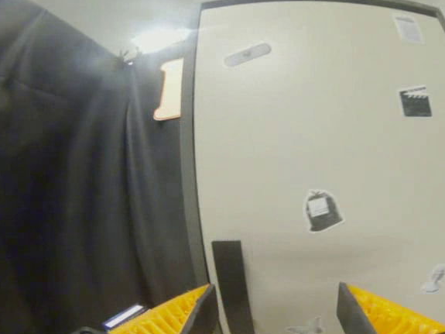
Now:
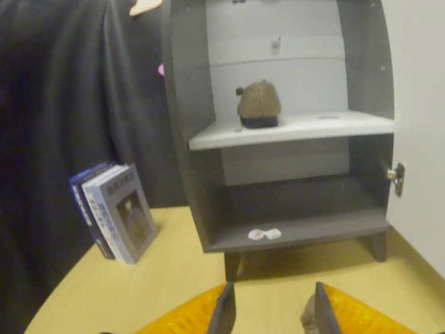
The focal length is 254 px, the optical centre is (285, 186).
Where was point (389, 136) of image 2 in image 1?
hidden
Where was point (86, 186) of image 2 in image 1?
hidden
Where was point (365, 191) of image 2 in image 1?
out of view
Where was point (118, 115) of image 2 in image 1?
[150, 241]
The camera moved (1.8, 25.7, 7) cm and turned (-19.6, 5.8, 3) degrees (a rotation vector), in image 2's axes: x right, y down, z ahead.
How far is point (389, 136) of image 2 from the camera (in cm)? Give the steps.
Same point in image 1: hidden, so can't triangulate
Estimated depth ~ 42.2 cm
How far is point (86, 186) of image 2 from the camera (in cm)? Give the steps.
Same point in image 1: hidden, so can't triangulate
Estimated depth ~ 41.7 cm
